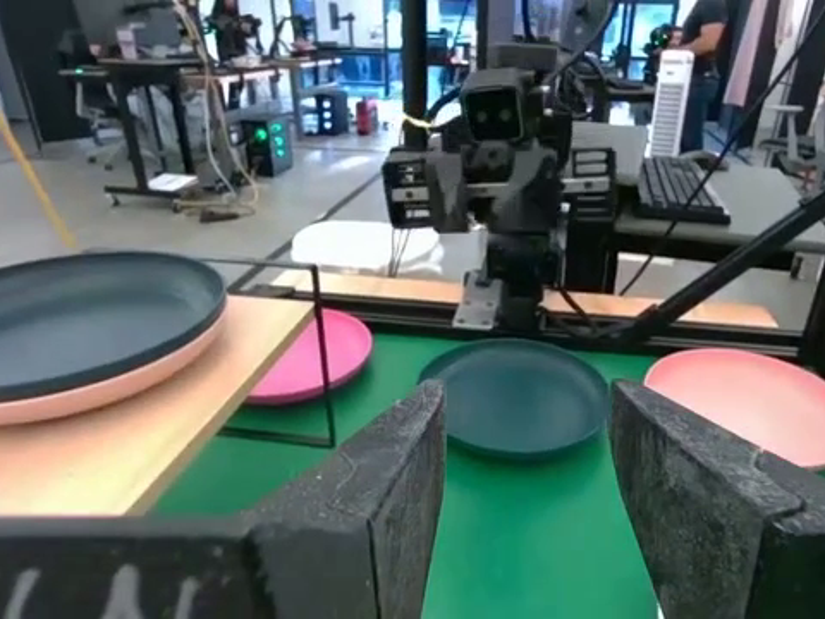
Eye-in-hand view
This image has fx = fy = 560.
> How far to the left or right of where the gripper is pointing is the pink plate at pixel [31, 410]? Give it in centimetres. Just the number. Count right as positive.
-24.5
> how much further forward from the fingertips to the pink plate at pixel [31, 410]
Give it in centimetres. Just the number.
15.7
